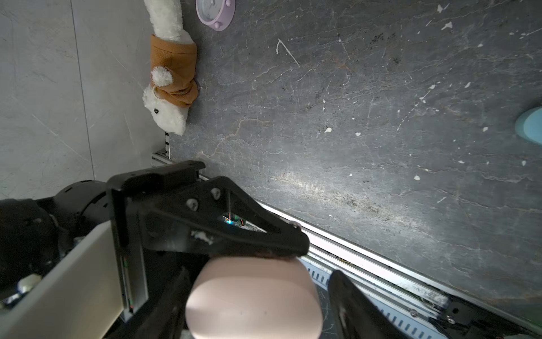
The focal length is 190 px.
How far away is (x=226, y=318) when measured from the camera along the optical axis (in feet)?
0.252

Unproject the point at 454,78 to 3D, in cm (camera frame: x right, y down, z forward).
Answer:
(27.6, -12.1, 26.7)

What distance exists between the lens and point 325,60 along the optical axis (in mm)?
343

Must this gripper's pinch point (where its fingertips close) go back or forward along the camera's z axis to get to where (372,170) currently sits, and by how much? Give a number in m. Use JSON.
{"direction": "forward", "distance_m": 0.247}

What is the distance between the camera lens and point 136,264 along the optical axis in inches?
3.88

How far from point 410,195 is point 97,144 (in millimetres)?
749

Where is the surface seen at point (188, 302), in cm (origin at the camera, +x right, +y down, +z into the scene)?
(-3.0, 5.2, 7.9)

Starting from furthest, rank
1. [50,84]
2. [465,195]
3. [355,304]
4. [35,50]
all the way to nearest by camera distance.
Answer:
1. [50,84]
2. [35,50]
3. [465,195]
4. [355,304]

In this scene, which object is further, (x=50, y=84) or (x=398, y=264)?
(x=50, y=84)

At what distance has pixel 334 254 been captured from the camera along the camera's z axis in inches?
16.13

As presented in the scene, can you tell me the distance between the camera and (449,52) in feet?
0.869

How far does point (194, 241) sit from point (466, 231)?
412 millimetres

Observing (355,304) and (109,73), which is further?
(109,73)

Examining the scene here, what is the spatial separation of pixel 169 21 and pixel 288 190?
0.412 m

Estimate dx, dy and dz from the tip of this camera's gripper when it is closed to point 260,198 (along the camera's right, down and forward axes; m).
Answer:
(0.004, 0.016, 0.385)

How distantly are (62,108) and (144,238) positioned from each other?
0.571 metres

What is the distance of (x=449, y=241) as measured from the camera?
0.307 m

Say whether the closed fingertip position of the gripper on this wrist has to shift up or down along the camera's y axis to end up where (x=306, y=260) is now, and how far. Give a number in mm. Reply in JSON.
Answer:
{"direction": "down", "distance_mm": 148}

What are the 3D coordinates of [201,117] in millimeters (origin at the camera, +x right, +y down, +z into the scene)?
(-159, -137, 525)

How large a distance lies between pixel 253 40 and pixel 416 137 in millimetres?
353

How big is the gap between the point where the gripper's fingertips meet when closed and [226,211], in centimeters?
4.5

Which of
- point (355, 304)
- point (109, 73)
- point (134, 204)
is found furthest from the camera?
point (109, 73)

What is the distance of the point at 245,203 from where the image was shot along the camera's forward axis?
11.9 cm

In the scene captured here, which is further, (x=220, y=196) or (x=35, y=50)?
(x=35, y=50)

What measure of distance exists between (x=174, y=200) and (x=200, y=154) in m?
0.482

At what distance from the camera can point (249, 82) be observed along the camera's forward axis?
42.8cm

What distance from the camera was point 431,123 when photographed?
28.9 centimetres
